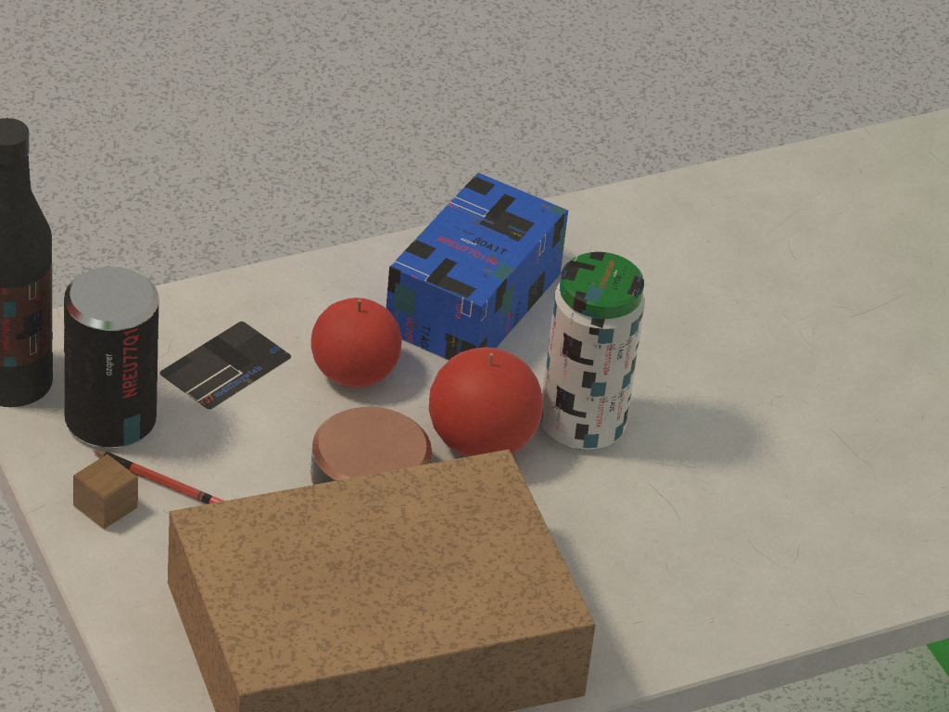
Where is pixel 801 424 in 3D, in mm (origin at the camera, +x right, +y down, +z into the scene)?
(242, 50, 2487)

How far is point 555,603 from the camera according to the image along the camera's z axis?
2.233 meters

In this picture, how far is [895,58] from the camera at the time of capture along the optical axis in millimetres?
4005

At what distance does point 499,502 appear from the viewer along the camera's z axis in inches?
90.54

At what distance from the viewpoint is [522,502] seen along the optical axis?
230.1 centimetres

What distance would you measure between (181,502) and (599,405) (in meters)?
0.306

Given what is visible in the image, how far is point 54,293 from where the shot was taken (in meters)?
3.578

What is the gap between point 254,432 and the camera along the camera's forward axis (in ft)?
7.987

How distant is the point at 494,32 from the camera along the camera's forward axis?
3.980 meters

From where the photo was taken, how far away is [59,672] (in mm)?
3181

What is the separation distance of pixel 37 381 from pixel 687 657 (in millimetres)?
514

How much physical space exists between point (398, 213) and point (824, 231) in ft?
3.694

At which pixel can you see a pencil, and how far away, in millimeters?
(162,479), 2382 millimeters

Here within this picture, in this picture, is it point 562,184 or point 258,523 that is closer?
point 258,523

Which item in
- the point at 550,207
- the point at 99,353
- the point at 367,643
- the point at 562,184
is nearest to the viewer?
the point at 367,643

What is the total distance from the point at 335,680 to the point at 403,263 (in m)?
0.419

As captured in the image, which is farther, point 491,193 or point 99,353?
point 491,193

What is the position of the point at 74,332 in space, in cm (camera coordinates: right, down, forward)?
(-27.9, -1.6, 234.4)
